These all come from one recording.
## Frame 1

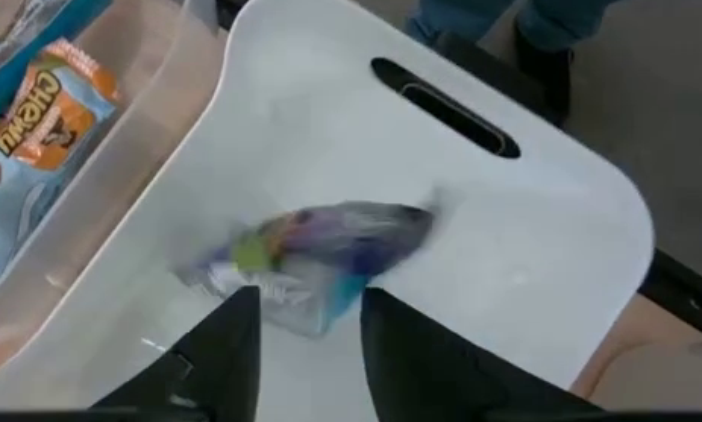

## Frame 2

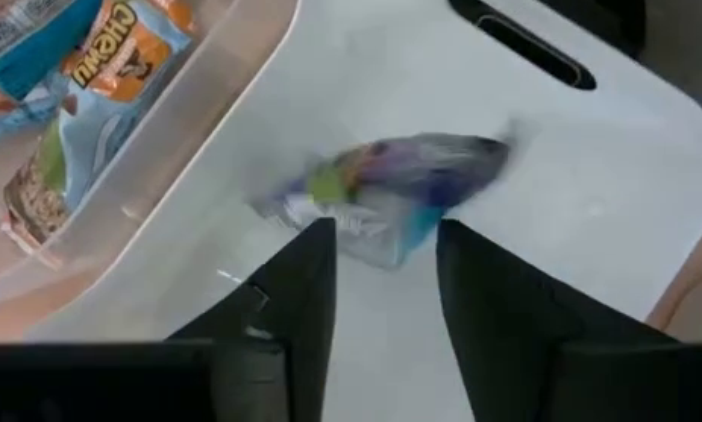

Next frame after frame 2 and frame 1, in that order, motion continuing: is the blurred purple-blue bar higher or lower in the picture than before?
Lower.
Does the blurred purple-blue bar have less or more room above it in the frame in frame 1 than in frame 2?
More.
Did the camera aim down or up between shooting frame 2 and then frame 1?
Up.
